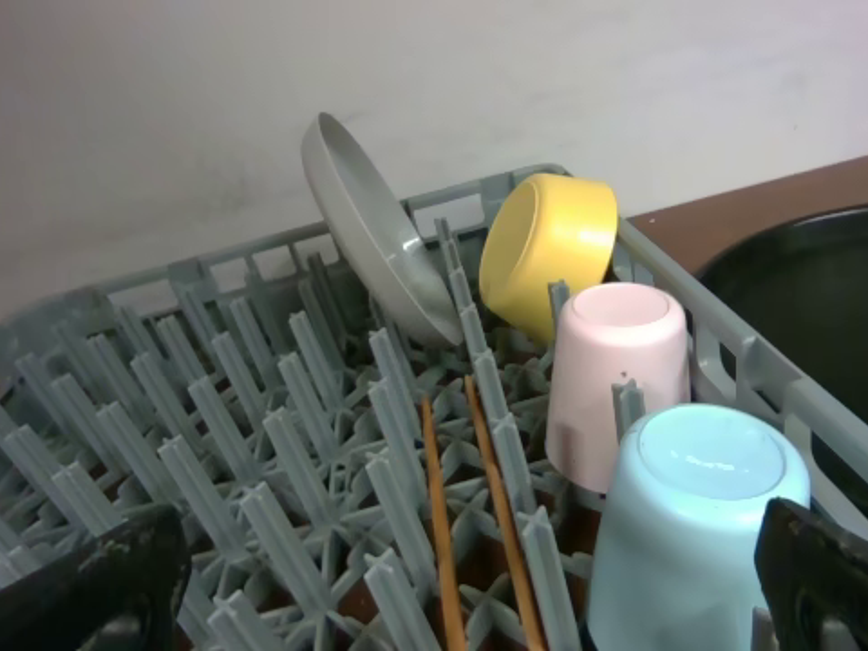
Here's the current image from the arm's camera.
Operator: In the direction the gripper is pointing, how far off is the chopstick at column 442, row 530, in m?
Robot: Roughly 0.144 m
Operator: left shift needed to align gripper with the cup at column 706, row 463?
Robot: Nope
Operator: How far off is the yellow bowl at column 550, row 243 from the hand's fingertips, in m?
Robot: Roughly 0.276 m
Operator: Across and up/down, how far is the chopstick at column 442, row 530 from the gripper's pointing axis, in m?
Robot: Left: 0.017 m / down: 0.145 m
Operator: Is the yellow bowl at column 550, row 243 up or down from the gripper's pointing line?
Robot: Down
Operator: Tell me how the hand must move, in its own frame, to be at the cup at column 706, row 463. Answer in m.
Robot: Right: 0.072 m / down: 0.045 m / forward: 0.073 m
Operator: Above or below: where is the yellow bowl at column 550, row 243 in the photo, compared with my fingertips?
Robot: Above
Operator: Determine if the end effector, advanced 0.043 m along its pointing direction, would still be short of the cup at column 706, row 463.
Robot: Yep
